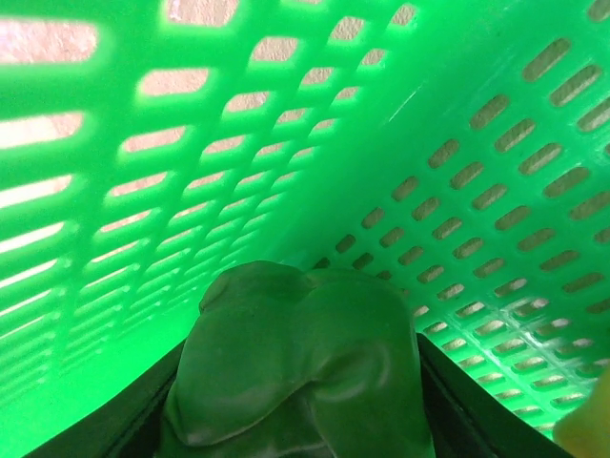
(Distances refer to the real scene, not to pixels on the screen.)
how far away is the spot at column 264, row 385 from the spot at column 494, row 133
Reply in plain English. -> Measured in 3D, the distance from the spot at column 494, row 133 to the spot at column 264, row 385 is 7.0 cm.
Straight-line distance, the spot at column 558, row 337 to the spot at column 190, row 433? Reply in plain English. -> The actual distance between the spot at column 558, row 337 and the spot at column 190, row 433 is close to 8.7 cm.
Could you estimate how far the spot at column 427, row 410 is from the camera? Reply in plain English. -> The distance between the lens and the spot at column 427, row 410 is 8.4 cm.
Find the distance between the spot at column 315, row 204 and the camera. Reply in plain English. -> From the viewpoint of this photo, the spot at column 315, row 204 is 10.3 cm away.
